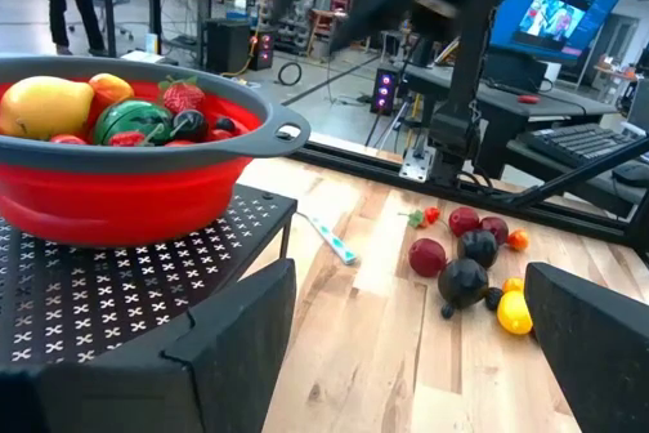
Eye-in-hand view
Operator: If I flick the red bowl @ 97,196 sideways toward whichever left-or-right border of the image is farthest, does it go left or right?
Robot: right
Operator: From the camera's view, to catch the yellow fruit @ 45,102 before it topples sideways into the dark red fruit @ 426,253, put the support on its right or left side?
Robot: right
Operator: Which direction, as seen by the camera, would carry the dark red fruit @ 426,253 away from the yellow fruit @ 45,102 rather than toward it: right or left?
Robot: right
